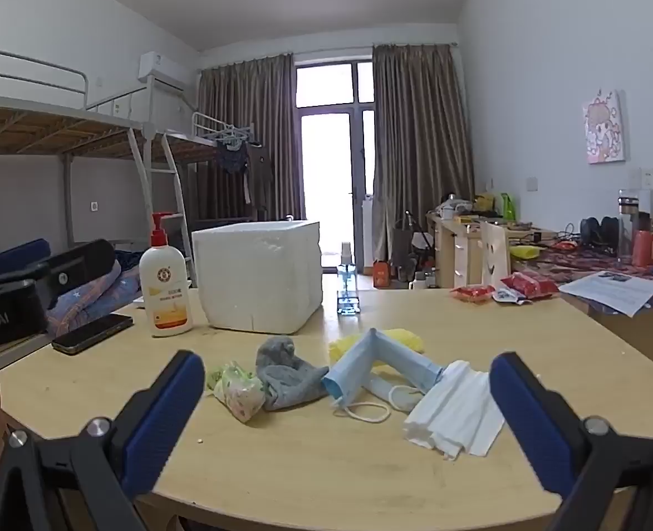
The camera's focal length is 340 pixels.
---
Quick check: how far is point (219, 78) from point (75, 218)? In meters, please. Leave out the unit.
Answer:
2.57
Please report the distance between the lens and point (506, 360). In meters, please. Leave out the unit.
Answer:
0.09
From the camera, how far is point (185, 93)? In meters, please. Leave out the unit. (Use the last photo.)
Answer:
3.51
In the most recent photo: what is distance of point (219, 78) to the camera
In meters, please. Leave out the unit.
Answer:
3.72
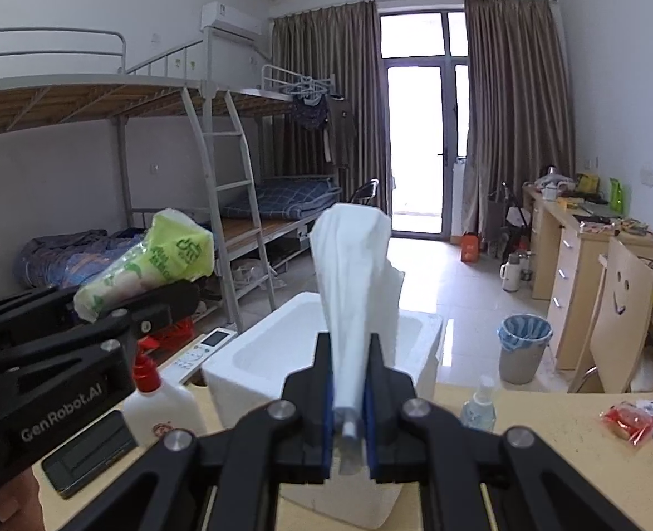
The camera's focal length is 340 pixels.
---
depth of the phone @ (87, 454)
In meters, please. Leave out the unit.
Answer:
0.30
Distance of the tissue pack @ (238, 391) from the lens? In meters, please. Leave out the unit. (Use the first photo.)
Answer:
0.28
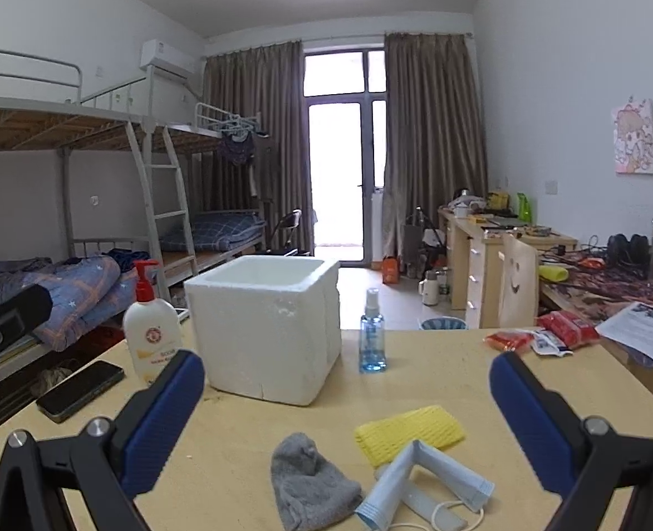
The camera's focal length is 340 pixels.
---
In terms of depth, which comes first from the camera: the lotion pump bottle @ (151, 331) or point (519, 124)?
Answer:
lotion pump bottle @ (151, 331)
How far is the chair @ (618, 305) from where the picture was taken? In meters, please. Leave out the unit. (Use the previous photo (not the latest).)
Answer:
0.69
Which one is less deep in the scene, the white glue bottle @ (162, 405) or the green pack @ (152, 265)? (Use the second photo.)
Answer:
green pack
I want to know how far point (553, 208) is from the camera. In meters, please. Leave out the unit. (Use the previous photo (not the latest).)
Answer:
1.73
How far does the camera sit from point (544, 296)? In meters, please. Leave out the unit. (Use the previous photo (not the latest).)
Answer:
2.08
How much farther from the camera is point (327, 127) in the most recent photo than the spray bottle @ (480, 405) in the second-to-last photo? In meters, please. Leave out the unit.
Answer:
3.42
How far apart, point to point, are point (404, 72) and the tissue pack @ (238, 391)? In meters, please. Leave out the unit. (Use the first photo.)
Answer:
3.94
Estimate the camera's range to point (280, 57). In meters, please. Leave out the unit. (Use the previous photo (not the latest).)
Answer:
3.44
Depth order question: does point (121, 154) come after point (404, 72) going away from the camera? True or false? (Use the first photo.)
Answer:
false
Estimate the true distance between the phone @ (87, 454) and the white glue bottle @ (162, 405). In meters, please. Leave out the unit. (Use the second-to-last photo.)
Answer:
0.21
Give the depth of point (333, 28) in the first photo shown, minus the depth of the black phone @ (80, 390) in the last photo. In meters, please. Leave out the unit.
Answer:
3.05
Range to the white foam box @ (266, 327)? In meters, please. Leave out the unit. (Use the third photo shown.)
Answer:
0.39
